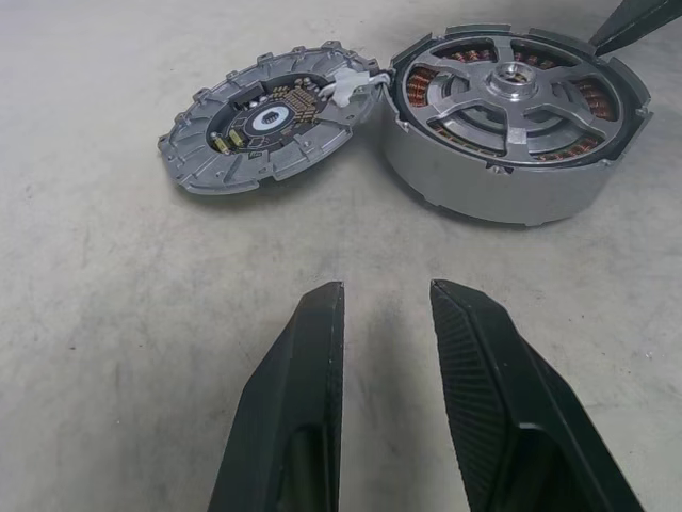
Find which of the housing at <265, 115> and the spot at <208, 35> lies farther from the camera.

spot at <208, 35>

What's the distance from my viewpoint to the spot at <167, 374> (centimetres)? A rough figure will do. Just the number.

10

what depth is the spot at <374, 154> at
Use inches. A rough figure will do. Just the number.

6

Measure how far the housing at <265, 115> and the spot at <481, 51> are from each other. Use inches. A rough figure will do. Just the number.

3

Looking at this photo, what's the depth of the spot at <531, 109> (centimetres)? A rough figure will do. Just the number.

12

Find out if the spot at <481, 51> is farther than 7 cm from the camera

yes

